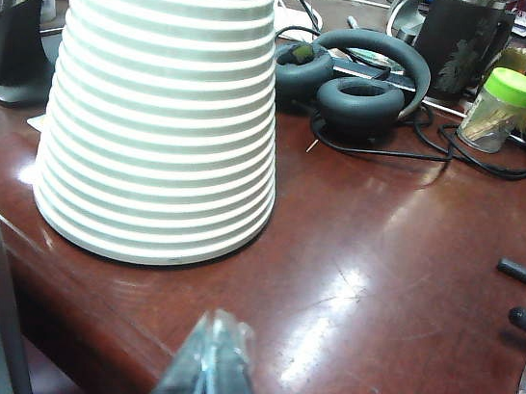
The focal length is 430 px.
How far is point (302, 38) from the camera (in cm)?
66.4
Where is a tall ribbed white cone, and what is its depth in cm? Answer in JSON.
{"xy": [162, 95], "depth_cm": 21.3}
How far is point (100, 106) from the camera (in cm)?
22.5
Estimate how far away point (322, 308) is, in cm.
25.7
